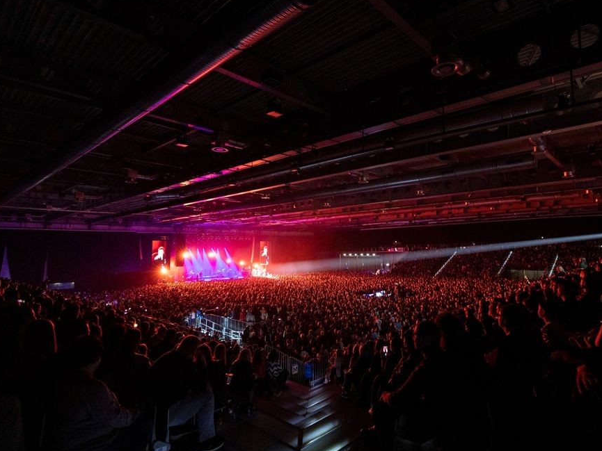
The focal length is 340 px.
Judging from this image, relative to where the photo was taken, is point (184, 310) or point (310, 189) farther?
point (184, 310)

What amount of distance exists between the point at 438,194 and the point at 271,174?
5.45 meters

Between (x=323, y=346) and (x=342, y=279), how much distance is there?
17.4 m

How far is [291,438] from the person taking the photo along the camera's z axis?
330 cm

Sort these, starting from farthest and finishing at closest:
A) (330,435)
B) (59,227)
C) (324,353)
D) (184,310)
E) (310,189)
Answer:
(59,227), (184,310), (310,189), (324,353), (330,435)

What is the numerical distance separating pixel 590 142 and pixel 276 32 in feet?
21.6

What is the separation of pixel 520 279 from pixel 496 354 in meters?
24.6

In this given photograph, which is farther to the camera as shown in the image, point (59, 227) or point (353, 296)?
point (59, 227)

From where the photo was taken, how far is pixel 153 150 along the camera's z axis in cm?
772

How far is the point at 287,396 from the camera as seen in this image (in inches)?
225

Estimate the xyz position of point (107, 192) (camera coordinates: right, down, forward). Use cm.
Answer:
(-689, -121, 1341)

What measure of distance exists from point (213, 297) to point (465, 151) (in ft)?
51.1

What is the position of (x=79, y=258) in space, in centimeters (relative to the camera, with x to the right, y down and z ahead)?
(-1437, 216, 2466)

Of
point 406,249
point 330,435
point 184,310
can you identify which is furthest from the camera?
point 406,249

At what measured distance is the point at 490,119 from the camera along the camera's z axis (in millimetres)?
4000

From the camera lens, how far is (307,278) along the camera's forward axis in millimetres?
29208

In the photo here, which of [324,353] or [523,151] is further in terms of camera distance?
[324,353]

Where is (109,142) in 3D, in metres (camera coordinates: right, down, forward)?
(-3.75, -1.66, 7.39)

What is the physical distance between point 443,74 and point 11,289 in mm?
8775

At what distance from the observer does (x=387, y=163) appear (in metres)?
6.61

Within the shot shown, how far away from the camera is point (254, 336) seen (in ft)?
36.1

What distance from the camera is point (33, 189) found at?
13.0 metres

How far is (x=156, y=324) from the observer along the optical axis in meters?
10.5
